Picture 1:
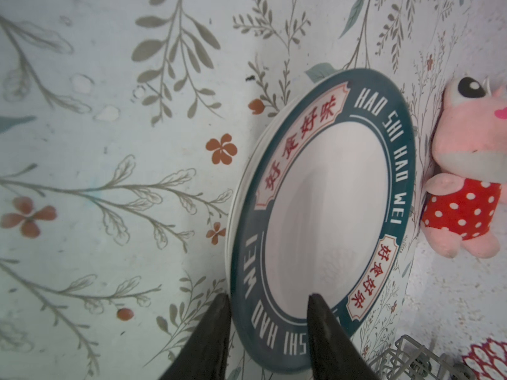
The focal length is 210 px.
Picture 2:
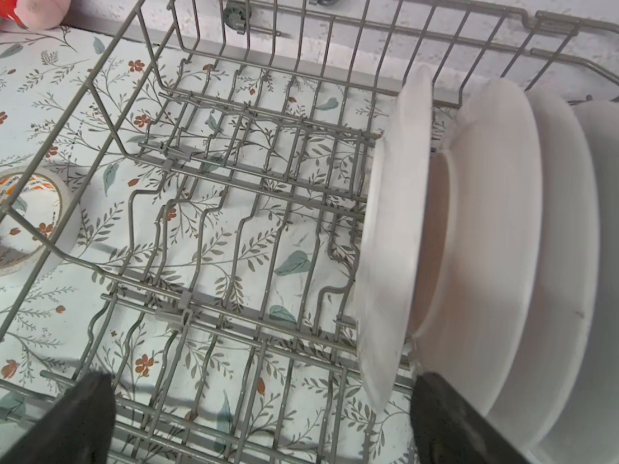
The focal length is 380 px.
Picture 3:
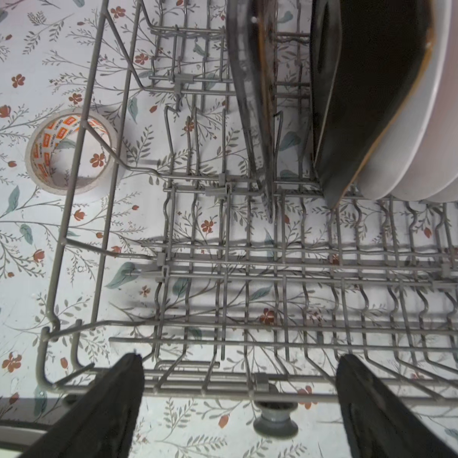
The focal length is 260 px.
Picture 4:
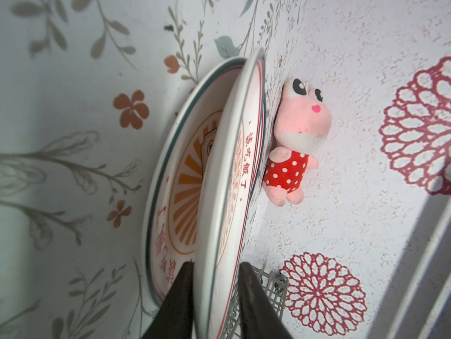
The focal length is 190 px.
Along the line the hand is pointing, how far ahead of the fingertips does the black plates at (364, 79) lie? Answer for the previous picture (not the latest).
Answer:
That'd be 2.6 in.
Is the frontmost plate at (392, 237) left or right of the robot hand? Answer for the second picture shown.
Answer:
Right, I think.
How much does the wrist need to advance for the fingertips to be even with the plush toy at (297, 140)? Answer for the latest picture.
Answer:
9.2 in from the fingertips.
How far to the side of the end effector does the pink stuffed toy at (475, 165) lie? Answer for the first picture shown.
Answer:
9.4 in right.
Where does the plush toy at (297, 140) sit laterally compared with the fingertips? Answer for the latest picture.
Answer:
Approximately 5.4 in right.
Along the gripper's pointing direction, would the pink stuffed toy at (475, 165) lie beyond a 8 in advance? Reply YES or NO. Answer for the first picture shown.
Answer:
NO.
